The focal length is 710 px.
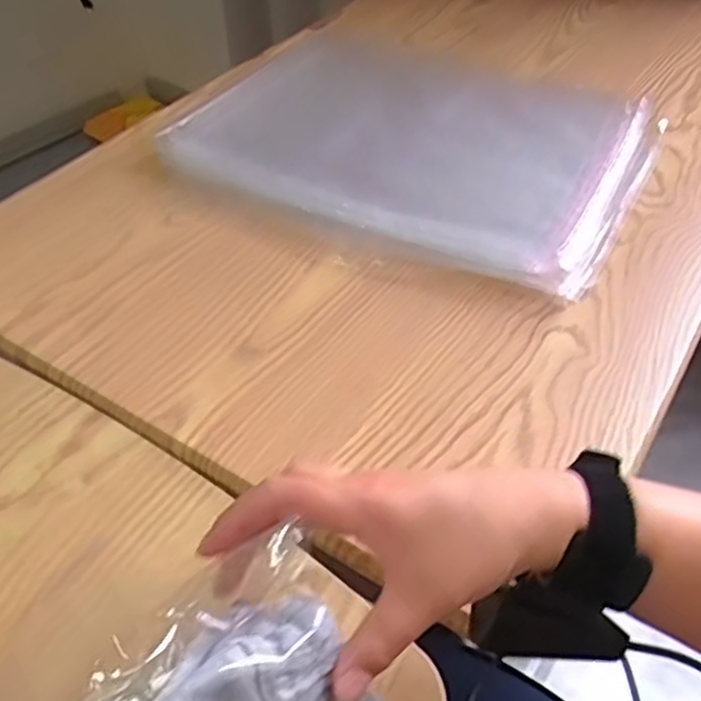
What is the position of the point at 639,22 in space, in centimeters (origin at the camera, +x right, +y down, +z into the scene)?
(38.0, -43.1, 94.0)

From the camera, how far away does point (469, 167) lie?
67.4 centimetres

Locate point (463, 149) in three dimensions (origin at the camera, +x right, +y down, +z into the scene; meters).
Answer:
(0.111, -0.198, 0.701)

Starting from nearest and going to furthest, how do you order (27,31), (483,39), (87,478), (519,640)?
(519,640)
(87,478)
(483,39)
(27,31)

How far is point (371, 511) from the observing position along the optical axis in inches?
11.55

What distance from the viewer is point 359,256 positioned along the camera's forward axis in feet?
1.964

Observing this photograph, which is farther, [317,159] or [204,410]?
[317,159]

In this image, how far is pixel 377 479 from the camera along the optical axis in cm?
30.6

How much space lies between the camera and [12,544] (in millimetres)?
429

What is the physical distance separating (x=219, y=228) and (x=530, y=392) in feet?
1.011

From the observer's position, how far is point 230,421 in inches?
19.04

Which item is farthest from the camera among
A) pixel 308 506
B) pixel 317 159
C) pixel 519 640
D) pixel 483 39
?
pixel 483 39

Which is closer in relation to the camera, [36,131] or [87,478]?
[87,478]

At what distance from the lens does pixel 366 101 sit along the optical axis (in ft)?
2.434

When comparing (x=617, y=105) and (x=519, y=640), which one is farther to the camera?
(x=617, y=105)

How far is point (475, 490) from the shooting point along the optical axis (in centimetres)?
30.2

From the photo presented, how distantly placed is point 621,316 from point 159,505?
14.62 inches

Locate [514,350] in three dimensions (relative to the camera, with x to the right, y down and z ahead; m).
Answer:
(0.122, 0.000, 0.529)

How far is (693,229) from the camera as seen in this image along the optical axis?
62.6cm

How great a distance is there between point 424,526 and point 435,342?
259 mm

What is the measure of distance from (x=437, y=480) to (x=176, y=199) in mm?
448

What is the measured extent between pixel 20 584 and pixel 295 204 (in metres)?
0.385

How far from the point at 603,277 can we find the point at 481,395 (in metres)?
0.172
